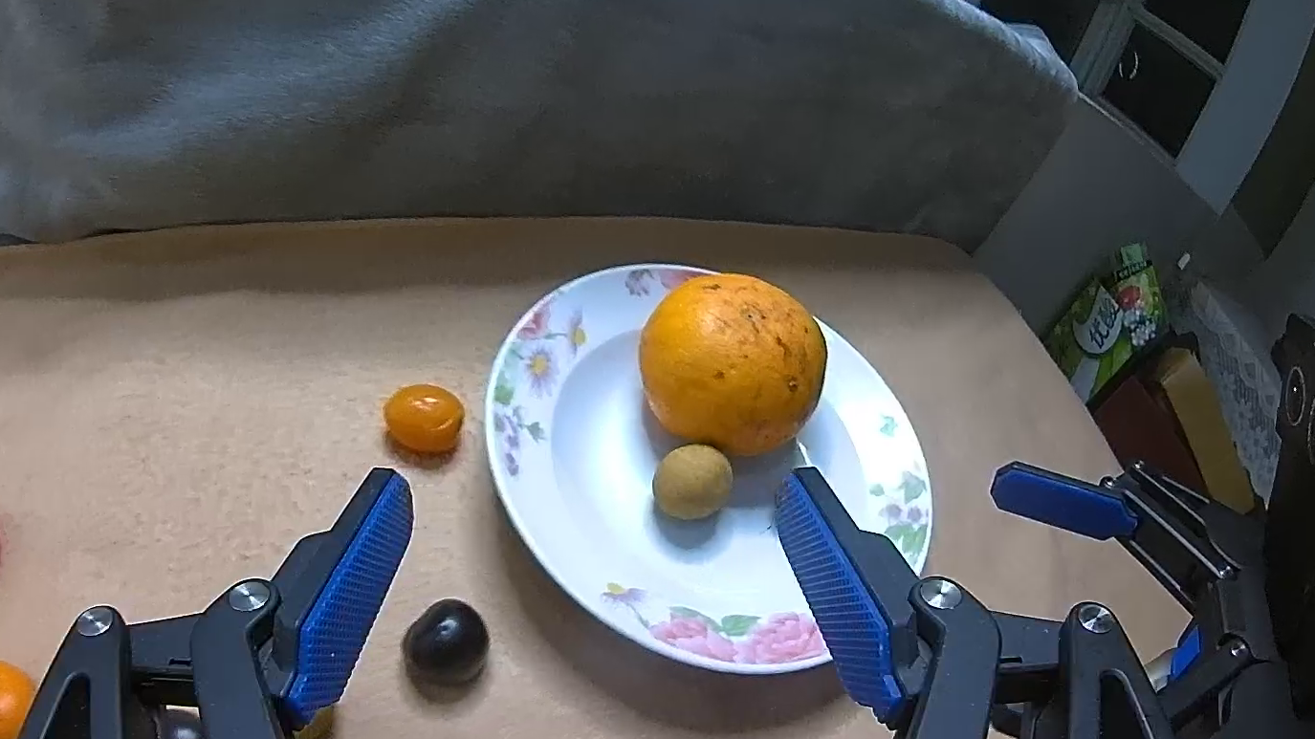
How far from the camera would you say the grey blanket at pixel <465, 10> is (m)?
The camera is 0.192 m from the grey blanket at pixel <465, 10>.
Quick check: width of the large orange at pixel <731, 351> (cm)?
Around 7.0 cm across.
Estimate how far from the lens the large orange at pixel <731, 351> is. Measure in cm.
Looks like 19.6 cm.
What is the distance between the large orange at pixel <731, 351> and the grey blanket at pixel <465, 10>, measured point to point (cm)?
That's roughly 15.7 cm.
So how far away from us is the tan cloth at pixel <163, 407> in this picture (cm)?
I'd estimate 17.9 cm.
